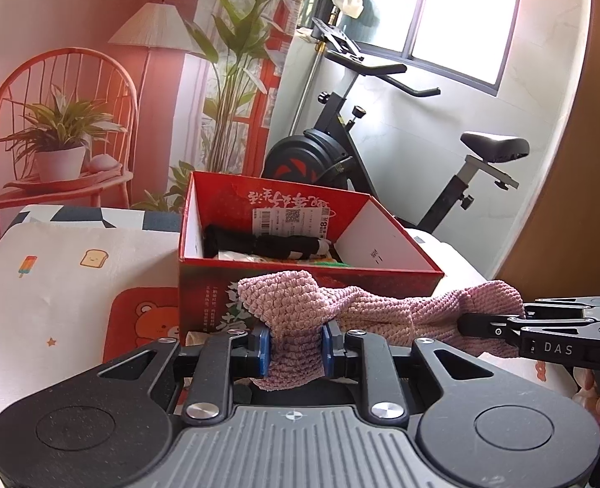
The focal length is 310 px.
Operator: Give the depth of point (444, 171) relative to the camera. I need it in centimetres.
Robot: 120.4 cm or so.
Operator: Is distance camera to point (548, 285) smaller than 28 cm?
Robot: no
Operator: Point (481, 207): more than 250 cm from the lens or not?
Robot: no
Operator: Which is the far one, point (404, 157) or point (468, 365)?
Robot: Point (404, 157) is deeper.
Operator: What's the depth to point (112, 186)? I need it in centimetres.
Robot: It's roughly 74.8 cm from the lens.
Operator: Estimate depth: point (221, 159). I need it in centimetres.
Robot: I'd say 98.3 cm.
